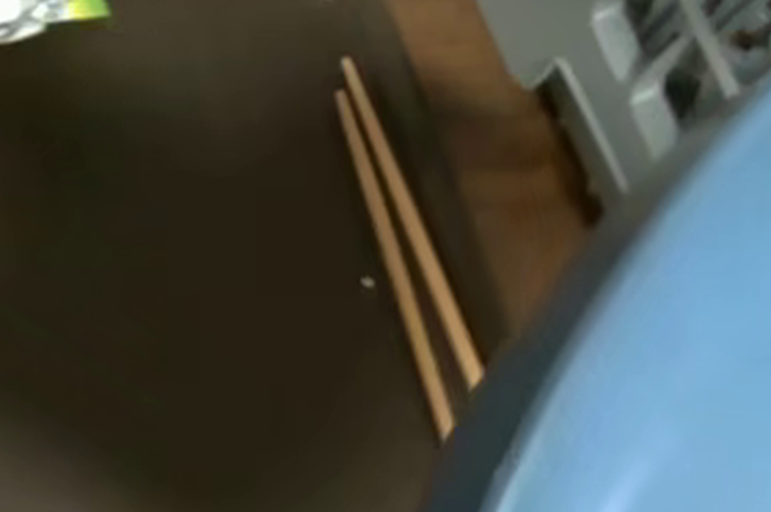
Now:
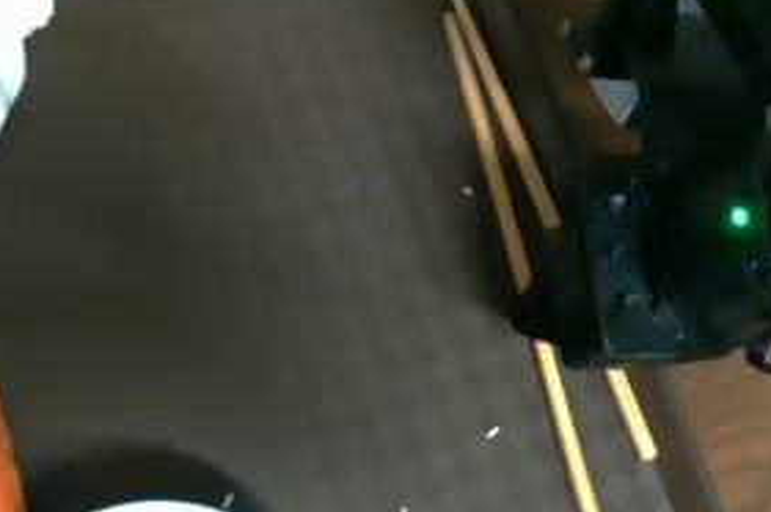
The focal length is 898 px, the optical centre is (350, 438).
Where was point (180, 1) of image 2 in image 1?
[58, 71]
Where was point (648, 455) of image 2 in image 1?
out of view
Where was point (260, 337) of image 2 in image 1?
[141, 443]
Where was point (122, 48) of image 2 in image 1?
out of view
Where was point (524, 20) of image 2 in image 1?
[426, 104]
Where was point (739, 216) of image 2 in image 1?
moved
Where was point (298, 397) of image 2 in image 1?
[183, 510]
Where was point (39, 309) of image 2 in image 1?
out of view
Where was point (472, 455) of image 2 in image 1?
out of view
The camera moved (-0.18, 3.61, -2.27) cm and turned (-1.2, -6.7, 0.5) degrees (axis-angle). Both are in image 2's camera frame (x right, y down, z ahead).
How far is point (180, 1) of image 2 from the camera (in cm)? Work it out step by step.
Same point in image 1: (58, 71)
Lens distortion: small
Corrected for the turn = (58, 71) rotated by (1.2, 6.7, -0.5) degrees = (165, 63)
Shift in y = 63 - 1 = 62 px
Pixels from centre = 63 - 438 = -375 px
Depth = (focal length · move down - pixels from centre · move ahead) / shift = (898 · 3.61 - (-375) · (-2.27)) / 62 = (3241.78 - 851.25) / 62 = 2390.53 / 62 = 38.6 cm
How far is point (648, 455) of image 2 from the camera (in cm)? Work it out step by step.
Same point in image 1: out of view, so can't triangulate
Estimated depth ≈ 38.5 cm
